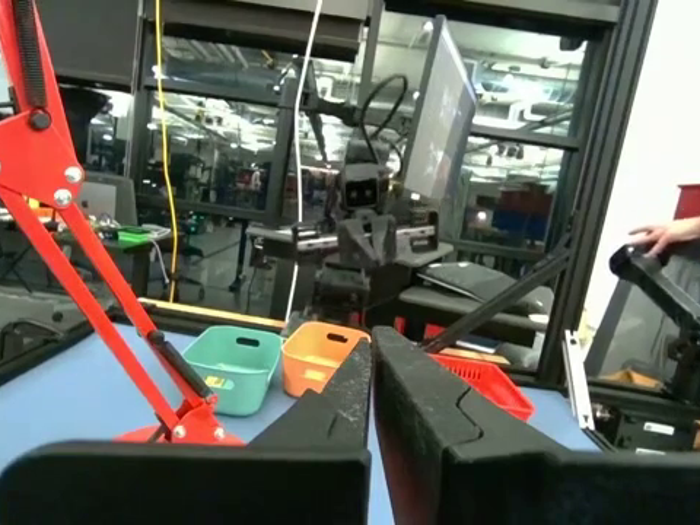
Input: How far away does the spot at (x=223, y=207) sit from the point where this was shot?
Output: about 333 cm
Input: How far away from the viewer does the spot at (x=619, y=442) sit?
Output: about 77 cm
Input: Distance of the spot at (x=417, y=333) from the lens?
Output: about 112 cm
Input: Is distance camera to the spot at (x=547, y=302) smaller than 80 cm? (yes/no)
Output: no
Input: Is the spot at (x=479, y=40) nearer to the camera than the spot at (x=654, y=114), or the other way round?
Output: the spot at (x=654, y=114)
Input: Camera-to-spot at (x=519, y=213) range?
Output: about 332 cm
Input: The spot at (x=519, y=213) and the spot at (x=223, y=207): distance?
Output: about 206 cm
